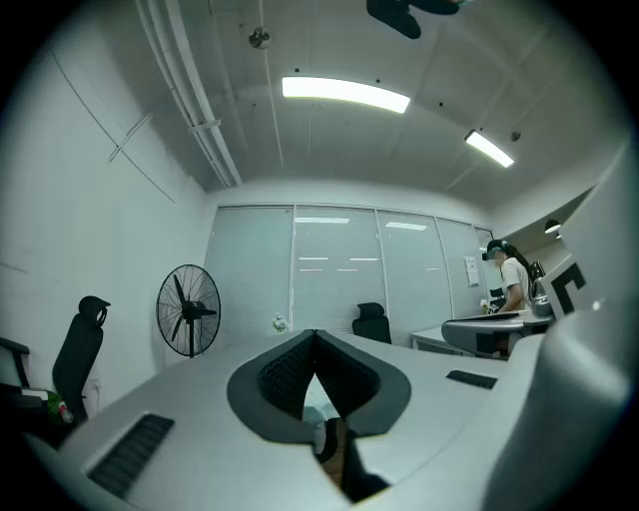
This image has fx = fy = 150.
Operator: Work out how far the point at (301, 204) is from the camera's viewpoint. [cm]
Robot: 192.1 cm from the camera.
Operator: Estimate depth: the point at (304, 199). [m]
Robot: Maybe 1.955 m.
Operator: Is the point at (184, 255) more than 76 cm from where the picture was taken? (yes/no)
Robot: Yes
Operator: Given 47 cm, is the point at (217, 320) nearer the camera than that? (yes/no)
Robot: No
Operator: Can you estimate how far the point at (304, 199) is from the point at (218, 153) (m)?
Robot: I get 1.255 m.
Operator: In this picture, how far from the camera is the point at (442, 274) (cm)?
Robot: Looks like 182.5 cm.
